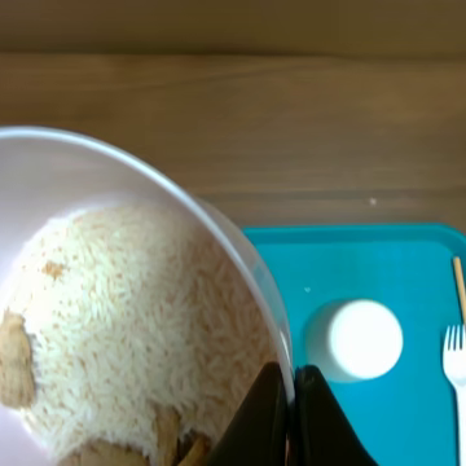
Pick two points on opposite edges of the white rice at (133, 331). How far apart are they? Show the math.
True span ≈ 5.9 cm
Endpoints: (103, 208), (154, 415)
Apparent span = √((154 − 103)² + (415 − 208)²) = 213 px
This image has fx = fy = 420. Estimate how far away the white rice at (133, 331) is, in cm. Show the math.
Distance from the camera = focal length × true span / apparent span = 420 × 5.9 / 213 = 11.6 cm
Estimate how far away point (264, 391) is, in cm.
7.7
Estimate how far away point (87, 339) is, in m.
0.117
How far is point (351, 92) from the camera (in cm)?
46.8
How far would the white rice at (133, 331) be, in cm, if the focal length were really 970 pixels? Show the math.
Distance from the camera = focal length × true span / apparent span = 970 × 5.9 / 213 = 26.9 cm
